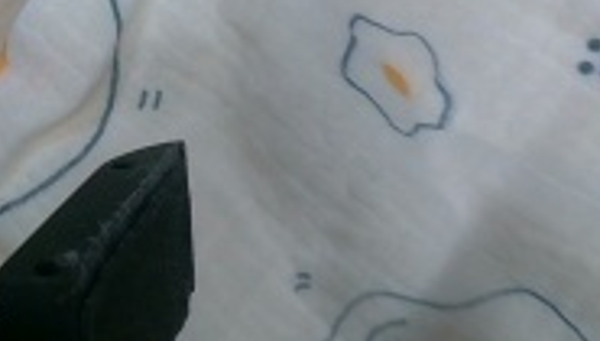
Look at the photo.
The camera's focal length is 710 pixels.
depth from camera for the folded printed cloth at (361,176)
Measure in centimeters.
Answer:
15.7 centimeters
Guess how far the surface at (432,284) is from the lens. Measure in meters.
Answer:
0.148 meters
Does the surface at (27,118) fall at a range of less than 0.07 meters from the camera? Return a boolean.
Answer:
false
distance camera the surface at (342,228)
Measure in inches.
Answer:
6.1 inches
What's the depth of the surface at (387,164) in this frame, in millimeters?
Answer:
157 millimeters
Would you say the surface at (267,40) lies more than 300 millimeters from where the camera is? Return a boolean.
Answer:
false
